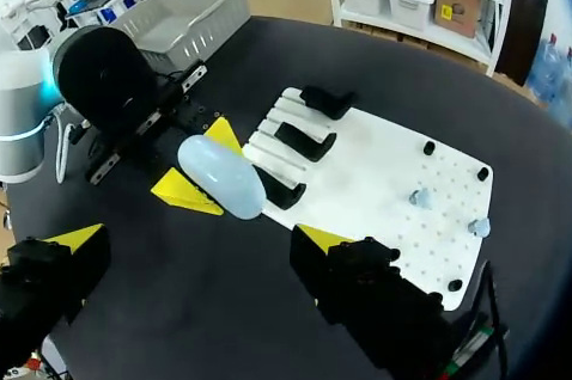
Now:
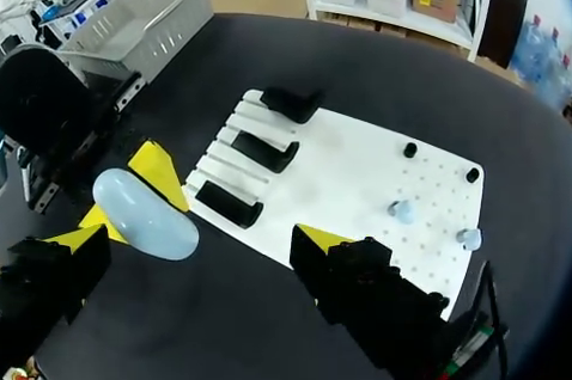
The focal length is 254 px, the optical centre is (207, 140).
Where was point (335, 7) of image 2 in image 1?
[360, 17]
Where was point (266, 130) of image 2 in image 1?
[304, 124]
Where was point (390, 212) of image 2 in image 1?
[411, 200]
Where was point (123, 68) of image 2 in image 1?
[167, 60]
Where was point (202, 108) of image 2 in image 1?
[243, 102]
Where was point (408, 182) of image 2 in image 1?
[427, 176]
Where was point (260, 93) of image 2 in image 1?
[299, 91]
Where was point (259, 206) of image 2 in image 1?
[301, 187]
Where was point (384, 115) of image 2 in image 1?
[407, 117]
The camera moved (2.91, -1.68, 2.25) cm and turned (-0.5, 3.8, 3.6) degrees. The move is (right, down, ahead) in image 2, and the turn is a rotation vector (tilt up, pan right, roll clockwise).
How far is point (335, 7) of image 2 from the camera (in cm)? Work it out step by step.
Same point in image 1: (360, 17)
Lens distortion: too large to triangulate
Depth by eye ≈ 132.5 cm
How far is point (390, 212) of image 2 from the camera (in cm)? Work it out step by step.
Same point in image 1: (411, 200)
Lens distortion: too large to triangulate
Depth by eye ≈ 16.6 cm
